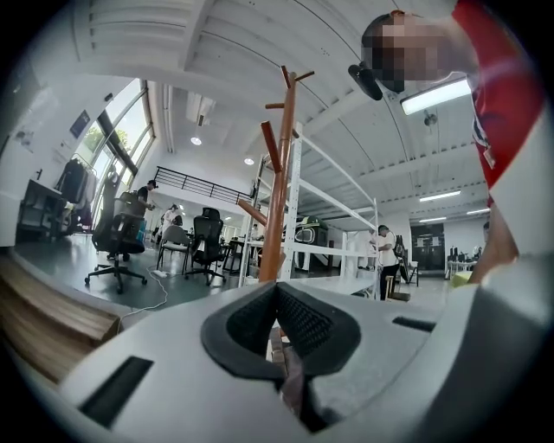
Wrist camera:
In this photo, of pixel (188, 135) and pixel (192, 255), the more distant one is pixel (188, 135).
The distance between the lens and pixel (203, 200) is 6.03 meters.
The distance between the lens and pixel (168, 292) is 1.12 meters.
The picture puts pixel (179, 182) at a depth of 5.25 meters.
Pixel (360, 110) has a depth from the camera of 1.34 meters.
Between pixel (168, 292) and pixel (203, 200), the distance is 5.76 meters.
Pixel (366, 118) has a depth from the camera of 1.42 meters.
